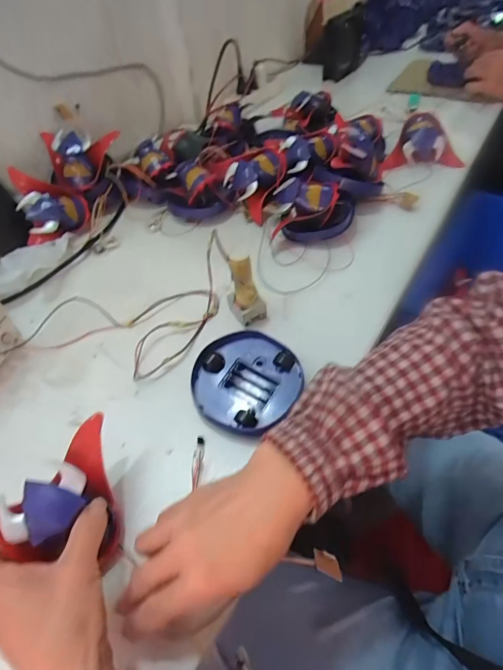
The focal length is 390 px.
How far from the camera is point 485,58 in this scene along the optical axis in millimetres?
759

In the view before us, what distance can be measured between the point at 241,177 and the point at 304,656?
1.976ft

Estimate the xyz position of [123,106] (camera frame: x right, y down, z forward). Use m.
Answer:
(-0.239, -0.428, 0.726)

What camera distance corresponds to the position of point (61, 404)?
41.5cm

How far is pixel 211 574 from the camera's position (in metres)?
0.238

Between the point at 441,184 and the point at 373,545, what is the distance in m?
0.558

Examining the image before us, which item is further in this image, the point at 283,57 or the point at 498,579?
the point at 283,57

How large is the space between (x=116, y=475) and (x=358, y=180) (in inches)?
19.03

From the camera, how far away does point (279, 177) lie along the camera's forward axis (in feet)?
1.904

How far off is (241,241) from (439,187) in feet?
1.140

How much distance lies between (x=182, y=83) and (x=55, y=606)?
33.11 inches

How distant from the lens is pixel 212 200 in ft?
1.949

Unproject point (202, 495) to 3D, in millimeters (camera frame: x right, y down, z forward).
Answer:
(-35, 115, 277)

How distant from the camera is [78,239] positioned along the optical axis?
599mm

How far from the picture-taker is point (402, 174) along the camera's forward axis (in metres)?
0.636

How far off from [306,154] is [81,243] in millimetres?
382

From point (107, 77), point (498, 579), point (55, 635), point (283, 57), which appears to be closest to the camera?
point (55, 635)

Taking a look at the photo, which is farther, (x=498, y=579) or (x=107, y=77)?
(x=107, y=77)

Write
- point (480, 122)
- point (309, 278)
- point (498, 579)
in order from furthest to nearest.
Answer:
point (480, 122) → point (309, 278) → point (498, 579)

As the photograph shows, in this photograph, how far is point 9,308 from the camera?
0.527 meters

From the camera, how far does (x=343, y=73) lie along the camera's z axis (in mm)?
999

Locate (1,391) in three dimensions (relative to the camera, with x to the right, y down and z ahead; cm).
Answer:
(-27.9, 6.3, 43.3)

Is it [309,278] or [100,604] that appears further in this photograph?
[309,278]
